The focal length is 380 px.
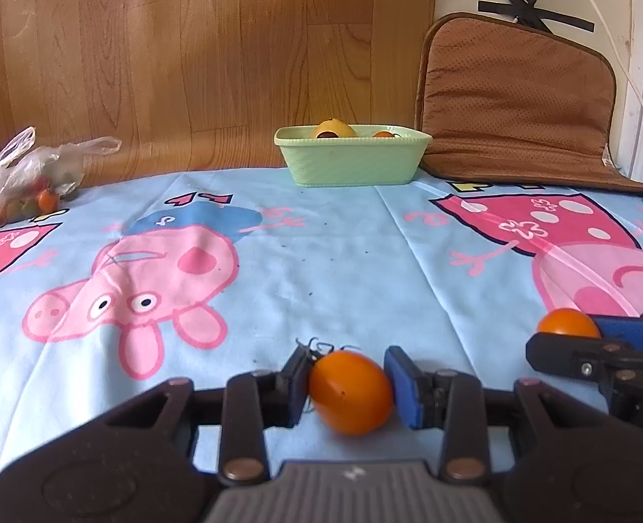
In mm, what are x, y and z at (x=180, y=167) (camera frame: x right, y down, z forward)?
(-208, -137, 510)

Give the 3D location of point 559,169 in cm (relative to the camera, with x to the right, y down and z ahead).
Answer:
(35.5, -14.2, 47.1)

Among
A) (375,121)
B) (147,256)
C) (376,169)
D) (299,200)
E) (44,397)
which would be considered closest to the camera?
(44,397)

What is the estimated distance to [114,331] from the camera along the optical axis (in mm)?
182

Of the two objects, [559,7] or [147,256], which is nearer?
[147,256]

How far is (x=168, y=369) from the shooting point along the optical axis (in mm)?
165

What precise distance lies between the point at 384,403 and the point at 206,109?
1.635 feet

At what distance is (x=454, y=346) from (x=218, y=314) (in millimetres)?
126

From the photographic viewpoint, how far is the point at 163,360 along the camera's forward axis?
17.0 centimetres

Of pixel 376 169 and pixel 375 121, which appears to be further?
pixel 375 121

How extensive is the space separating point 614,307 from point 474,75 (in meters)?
0.413

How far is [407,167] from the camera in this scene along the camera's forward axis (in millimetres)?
391

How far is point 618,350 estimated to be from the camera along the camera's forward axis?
0.334 feet

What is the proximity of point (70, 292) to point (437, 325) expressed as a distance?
0.794 feet

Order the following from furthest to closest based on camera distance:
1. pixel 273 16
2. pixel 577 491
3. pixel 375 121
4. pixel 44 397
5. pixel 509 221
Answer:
1. pixel 375 121
2. pixel 273 16
3. pixel 509 221
4. pixel 44 397
5. pixel 577 491

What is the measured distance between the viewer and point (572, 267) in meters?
0.225

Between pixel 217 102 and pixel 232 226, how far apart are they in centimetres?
28.7

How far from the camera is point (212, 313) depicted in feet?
0.664

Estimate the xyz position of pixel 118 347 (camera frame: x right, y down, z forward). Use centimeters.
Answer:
(-10.8, 4.4, 17.4)

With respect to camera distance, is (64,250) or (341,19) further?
(341,19)

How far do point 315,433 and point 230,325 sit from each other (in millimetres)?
82

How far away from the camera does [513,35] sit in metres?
0.431

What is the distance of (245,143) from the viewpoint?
523 mm
